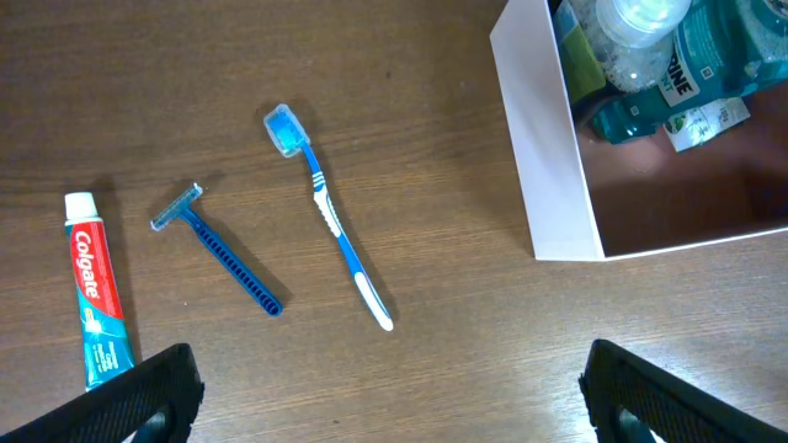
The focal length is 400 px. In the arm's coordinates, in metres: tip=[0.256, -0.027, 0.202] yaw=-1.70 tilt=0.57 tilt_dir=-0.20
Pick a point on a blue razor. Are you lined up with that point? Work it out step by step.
Blue razor: pixel (179, 209)
Going straight down, the gripper lands at: (382, 296)
Gap right in the picture ≈ -0.151 m
Gap up in the picture ≈ 0.064 m
Picture right, in the arm's axes = (cos(yaw), sin(yaw)) = (cos(-1.70), sin(-1.70)) = (-0.129, -0.992)
Picture up, in the arm's axes = (-sin(yaw), cos(yaw)) = (0.992, -0.129)
Move = gap right × picture right + gap up × picture up = -0.151 × (-0.129, -0.992) + 0.064 × (0.992, -0.129) = (0.083, 0.142) m
New position = tip + move = (0.256, -0.027) + (0.083, 0.142) = (0.339, 0.115) m
Length of the move = √(0.083² + 0.142²) = 0.164 m
Lined up (within 0.02 m)? 0.164 ≥ 0.02, so no
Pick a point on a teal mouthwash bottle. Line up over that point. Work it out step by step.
Teal mouthwash bottle: pixel (729, 62)
Going straight down, the gripper lands at: (382, 296)
Gap right in the picture ≈ 0.181 m
Gap up in the picture ≈ 0.131 m
Picture right, in the arm's axes = (cos(yaw), sin(yaw)) = (cos(-1.70), sin(-1.70)) = (-0.129, -0.992)
Picture up, in the arm's axes = (-sin(yaw), cos(yaw)) = (0.992, -0.129)
Move = gap right × picture right + gap up × picture up = 0.181 × (-0.129, -0.992) + 0.131 × (0.992, -0.129) = (0.107, -0.196) m
New position = tip + move = (0.256, -0.027) + (0.107, -0.196) = (0.363, -0.223) m
Length of the move = √(0.107² + (-0.196)²) = 0.223 m
Already lined up (within 0.02 m)? 0.223 ≥ 0.02, so no
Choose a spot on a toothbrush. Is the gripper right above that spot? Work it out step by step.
Toothbrush: pixel (286, 129)
Going straight down, the gripper lands at: (382, 296)
Gap right in the picture ≈ -0.074 m
Gap up in the picture ≈ 0.126 m
Picture right, in the arm's axes = (cos(yaw), sin(yaw)) = (cos(-1.70), sin(-1.70)) = (-0.129, -0.992)
Picture up, in the arm's axes = (-sin(yaw), cos(yaw)) = (0.992, -0.129)
Move = gap right × picture right + gap up × picture up = -0.074 × (-0.129, -0.992) + 0.126 × (0.992, -0.129) = (0.135, 0.057) m
New position = tip + move = (0.256, -0.027) + (0.135, 0.057) = (0.391, 0.030) m
Length of the move = √(0.135² + 0.057²) = 0.147 m
Lined up (within 0.02 m)? 0.147 ≥ 0.02, so no
